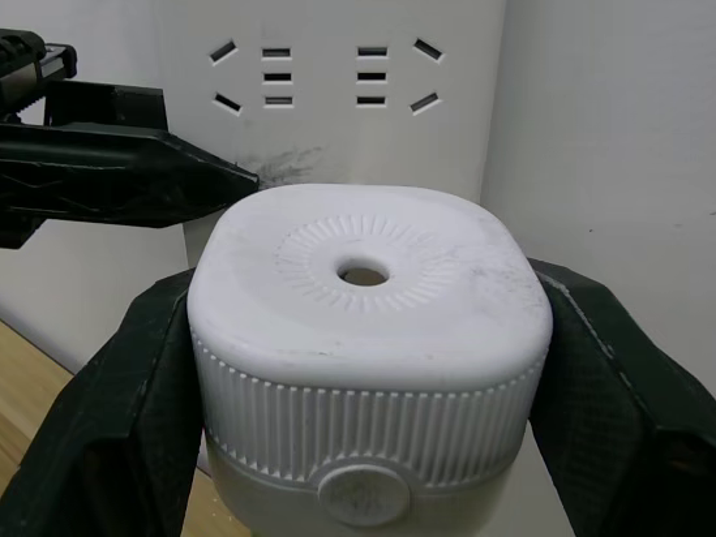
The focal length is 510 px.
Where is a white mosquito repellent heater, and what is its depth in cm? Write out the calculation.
Pixel: (365, 304)
Endpoints: (196, 360), (544, 360)
Span in pixels = 544 - 196 = 348 px
True span ≈ 4.9 cm
Distance = focal length × true span / span in pixels = 510 × 4.9 / 348 = 7.2 cm
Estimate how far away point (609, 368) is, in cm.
6.4
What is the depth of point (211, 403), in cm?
7.4
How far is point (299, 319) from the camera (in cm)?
6.9
